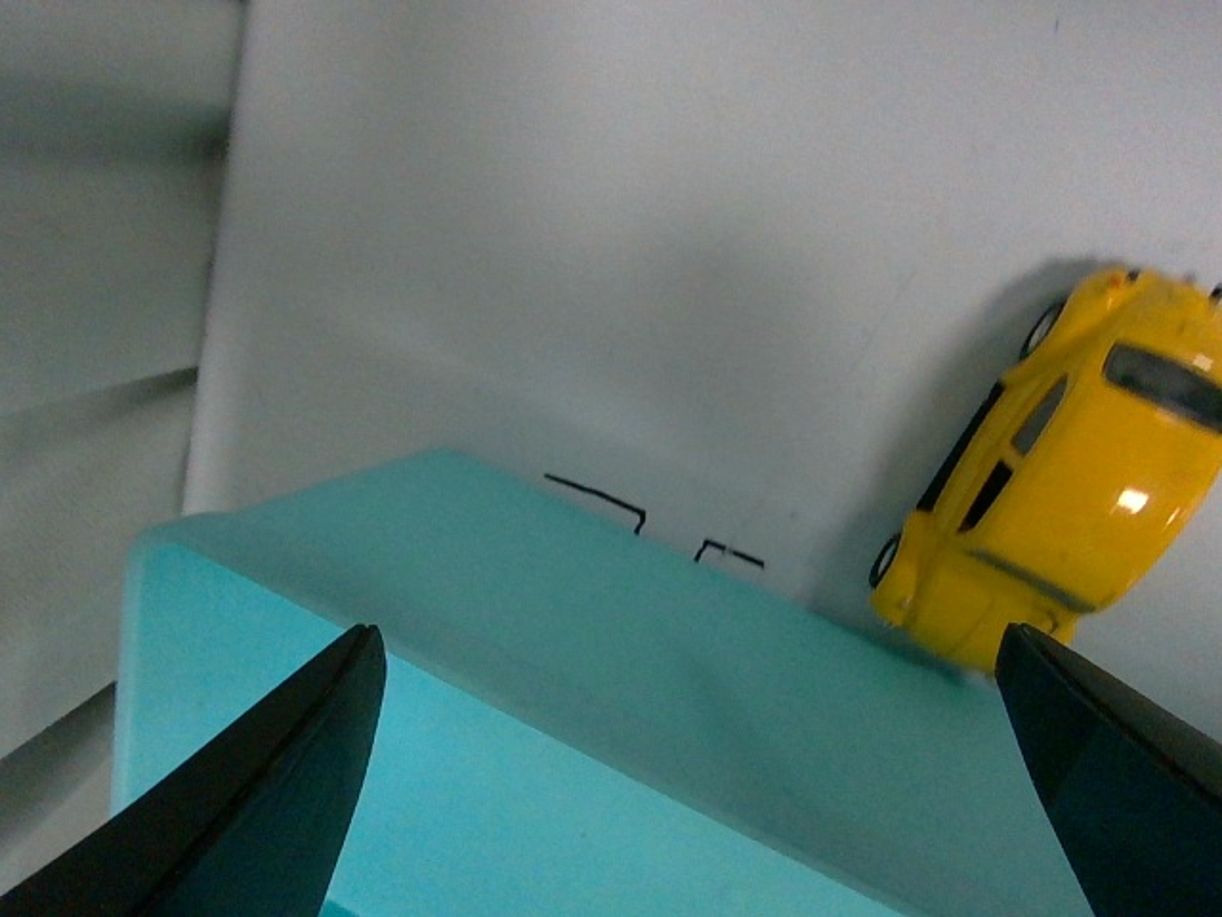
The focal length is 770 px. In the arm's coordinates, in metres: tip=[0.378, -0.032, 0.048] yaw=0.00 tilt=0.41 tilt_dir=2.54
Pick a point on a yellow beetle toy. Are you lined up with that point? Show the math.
Yellow beetle toy: pixel (1054, 480)
Spot straight below the gripper: (785, 433)
Error right in the image ~ 0.057 m
Error up in the image ~ 0.007 m (measured parallel to the ground, though from here the point appears below the landing spot)
Image right, in the arm's axes = (cos(yaw), sin(yaw)) = (cos(0.00), sin(0.00)) = (1.000, 0.000)
Image up, in the arm's axes = (-sin(yaw), cos(yaw)) = (0.000, 1.000)
Move = error right * image right + error up * image up = 0.057 * (1.000, 0.000) + 0.007 * (0.000, 1.000) = (0.057, 0.007) m
Target = tip + move = (0.378, -0.032) + (0.057, 0.007) = (0.435, -0.025) m
Length of the move = sqrt(0.057**2 + 0.007**2) = 0.057 m
Lined up (within 0.02 m)? 0.057 >= 0.02, so no
